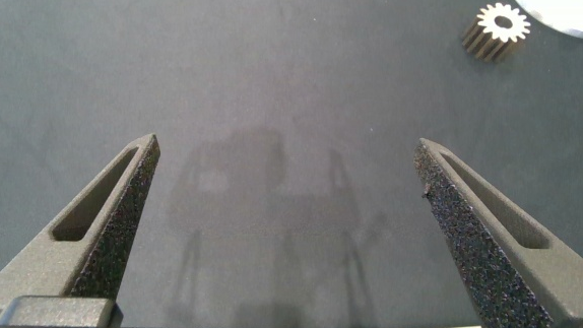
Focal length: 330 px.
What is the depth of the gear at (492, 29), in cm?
27.7
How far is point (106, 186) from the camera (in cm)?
9.6
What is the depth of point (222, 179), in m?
0.248
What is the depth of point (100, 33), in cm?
30.0
